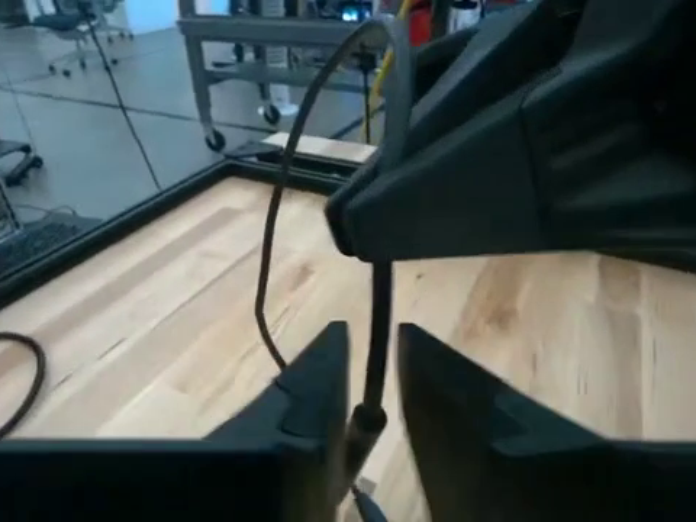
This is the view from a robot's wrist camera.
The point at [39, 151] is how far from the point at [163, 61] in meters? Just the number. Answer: 2.01
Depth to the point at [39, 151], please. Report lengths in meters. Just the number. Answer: 2.71
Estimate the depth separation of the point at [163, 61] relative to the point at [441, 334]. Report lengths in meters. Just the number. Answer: 3.94
